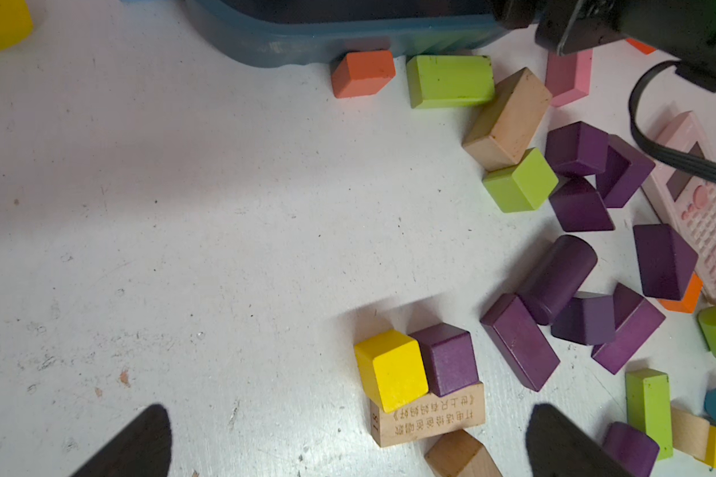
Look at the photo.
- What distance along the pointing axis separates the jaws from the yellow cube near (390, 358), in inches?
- 3.6 in
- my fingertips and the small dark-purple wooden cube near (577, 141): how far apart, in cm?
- 25.9 cm
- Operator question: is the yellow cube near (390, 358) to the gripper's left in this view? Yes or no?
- no
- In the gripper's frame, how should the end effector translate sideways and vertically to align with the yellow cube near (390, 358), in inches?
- right 0.9 in, down 2.9 in
